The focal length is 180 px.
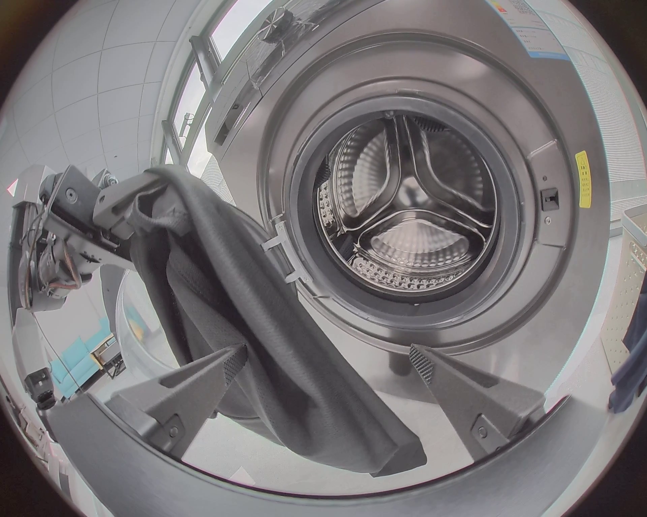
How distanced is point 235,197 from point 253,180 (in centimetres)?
9.2

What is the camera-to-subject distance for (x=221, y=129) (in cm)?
26.5

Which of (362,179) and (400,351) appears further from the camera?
(362,179)

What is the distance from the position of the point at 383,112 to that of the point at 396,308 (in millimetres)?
291

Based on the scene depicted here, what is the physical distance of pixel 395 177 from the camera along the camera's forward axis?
0.416 metres

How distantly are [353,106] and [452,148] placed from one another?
334 mm

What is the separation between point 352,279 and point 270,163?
0.883 feet

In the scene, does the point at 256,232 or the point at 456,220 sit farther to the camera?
the point at 456,220

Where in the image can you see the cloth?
(290, 364)

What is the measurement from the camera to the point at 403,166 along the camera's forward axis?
39.2cm

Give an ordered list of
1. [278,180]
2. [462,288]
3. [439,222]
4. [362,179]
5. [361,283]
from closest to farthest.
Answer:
[462,288], [278,180], [361,283], [439,222], [362,179]

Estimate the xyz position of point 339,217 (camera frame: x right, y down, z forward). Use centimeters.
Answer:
(5.2, -13.9, 59.4)

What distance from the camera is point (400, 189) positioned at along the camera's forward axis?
0.424m

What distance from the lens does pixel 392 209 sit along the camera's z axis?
1.535 ft

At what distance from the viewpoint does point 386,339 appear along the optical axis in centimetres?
31.0

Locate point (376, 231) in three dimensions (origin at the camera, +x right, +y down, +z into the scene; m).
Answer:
(0.166, -0.084, 0.542)

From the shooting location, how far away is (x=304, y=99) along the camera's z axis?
181mm

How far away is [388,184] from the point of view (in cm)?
43.7
